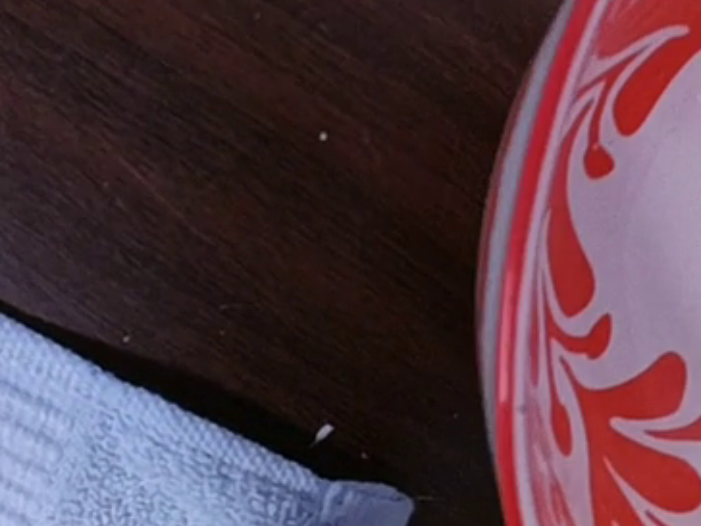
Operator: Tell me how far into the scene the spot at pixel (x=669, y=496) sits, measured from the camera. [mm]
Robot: 89 mm
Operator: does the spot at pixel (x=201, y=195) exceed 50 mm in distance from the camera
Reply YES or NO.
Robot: YES
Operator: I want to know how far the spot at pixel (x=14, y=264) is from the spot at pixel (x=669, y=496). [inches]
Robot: 4.3 in
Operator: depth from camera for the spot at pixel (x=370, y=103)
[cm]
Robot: 10.0 cm
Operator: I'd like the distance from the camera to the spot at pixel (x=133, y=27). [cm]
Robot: 9.2 cm
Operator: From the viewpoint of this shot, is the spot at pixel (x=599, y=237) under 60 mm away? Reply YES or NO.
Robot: NO
